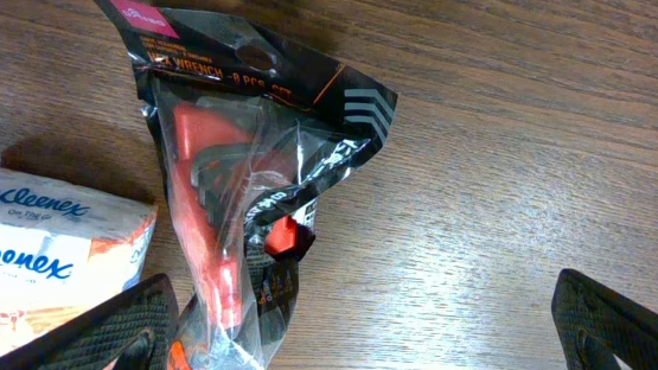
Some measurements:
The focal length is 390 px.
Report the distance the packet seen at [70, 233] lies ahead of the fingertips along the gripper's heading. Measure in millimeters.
21 mm.

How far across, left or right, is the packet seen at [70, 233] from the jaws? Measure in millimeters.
88 mm to the left.

